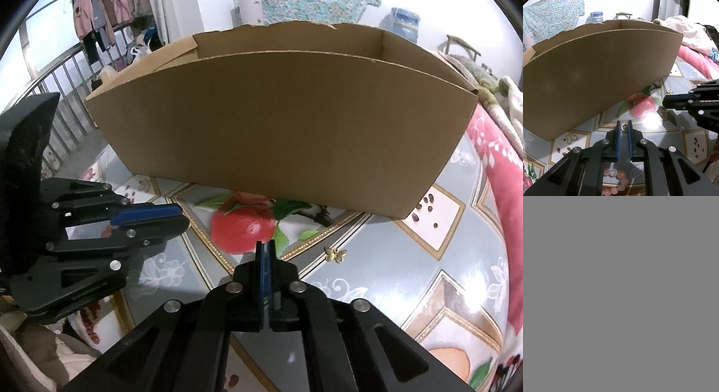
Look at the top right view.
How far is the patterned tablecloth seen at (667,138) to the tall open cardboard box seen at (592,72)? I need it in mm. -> 130 millimeters
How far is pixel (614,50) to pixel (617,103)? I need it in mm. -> 92 millimeters
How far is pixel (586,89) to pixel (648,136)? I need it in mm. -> 101 millimeters
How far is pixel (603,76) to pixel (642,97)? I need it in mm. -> 92 millimeters
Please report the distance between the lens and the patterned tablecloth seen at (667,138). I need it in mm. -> 115 millimeters
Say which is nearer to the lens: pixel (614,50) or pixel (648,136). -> pixel (614,50)
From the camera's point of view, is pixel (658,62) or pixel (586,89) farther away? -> pixel (658,62)
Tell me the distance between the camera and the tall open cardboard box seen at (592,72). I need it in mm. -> 81 millimeters
